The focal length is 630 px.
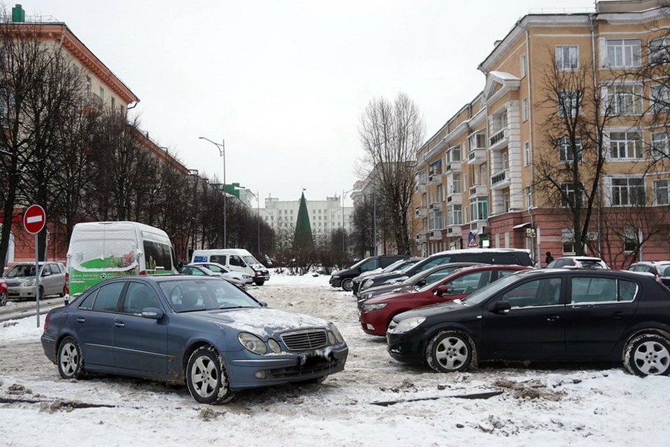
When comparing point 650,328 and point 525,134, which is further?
point 525,134

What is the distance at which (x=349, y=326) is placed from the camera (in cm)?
1605

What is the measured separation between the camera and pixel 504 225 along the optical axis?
4778cm

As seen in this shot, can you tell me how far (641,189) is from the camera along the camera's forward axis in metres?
38.2

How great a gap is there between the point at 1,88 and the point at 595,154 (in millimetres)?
31655

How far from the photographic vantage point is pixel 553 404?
682cm

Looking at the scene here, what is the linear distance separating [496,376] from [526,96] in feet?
128

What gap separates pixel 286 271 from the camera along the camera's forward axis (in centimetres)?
5597

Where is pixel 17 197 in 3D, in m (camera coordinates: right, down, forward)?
(-14.90, -1.21, 29.73)

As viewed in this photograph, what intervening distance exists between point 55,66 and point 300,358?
2709 centimetres

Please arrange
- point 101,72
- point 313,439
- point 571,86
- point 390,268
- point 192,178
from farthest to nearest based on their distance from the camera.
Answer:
point 192,178, point 101,72, point 571,86, point 390,268, point 313,439

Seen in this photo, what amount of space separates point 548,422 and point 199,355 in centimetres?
381

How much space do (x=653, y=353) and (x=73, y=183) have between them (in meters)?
30.2

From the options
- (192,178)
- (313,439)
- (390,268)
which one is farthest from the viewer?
(192,178)

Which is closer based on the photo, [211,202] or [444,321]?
[444,321]

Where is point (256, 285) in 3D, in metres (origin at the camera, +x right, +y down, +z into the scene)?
(-4.78, 3.78, 38.53)

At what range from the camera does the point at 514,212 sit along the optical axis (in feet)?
148

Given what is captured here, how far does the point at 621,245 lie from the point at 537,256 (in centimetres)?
539

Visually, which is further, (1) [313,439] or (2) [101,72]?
(2) [101,72]

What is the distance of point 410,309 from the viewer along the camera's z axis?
12.0 metres

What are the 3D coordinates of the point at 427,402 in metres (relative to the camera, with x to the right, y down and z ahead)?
(1.03, 1.99, 7.02)

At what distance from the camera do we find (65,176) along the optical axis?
33.4 meters

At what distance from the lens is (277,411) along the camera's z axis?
6.77 meters
